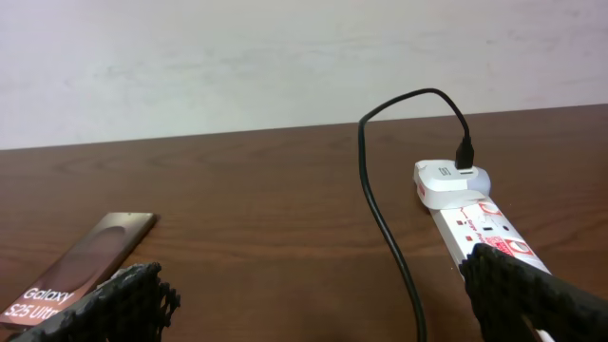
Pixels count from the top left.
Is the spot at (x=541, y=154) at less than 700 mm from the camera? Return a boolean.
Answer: True
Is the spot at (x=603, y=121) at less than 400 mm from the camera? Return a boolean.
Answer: False
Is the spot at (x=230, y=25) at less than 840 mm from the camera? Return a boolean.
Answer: True
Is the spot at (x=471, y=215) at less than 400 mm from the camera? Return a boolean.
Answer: True
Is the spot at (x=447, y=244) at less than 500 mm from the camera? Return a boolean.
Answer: True
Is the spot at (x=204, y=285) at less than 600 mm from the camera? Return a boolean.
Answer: True
